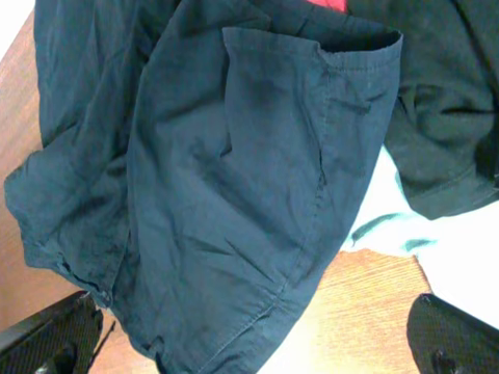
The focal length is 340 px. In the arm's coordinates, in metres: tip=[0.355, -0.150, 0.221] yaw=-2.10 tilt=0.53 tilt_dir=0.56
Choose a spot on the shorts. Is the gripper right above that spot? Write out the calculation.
Shorts: at (226, 178)
Where the gripper would land: (374, 184)
Error right in the image ≈ -0.135 m
Error up in the image ≈ -0.003 m
Image right, in the arm's axes = (cos(yaw), sin(yaw)) = (cos(-2.10), sin(-2.10)) = (-0.505, -0.863)
Image up, in the arm's axes = (-sin(yaw), cos(yaw)) = (0.863, -0.505)
Move = error right * image right + error up * image up = -0.135 * (-0.505, -0.863) + (-0.003) * (0.863, -0.505) = (0.066, 0.118) m
Target = tip + move = (0.355, -0.150) + (0.066, 0.118) = (0.421, -0.032) m
Distance to move = sqrt(0.066^2 + 0.118^2) = 0.135 m
Lined up (within 0.02 m)? 0.135 >= 0.02, so no
